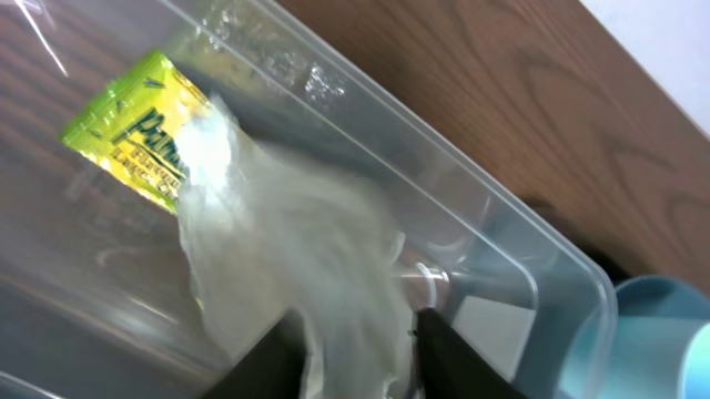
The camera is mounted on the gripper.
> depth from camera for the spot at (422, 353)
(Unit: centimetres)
8.2
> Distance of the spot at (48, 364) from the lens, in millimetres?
154
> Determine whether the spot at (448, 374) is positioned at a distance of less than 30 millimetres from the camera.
no
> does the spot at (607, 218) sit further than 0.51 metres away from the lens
no
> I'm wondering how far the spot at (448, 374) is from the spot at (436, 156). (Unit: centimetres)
8.4
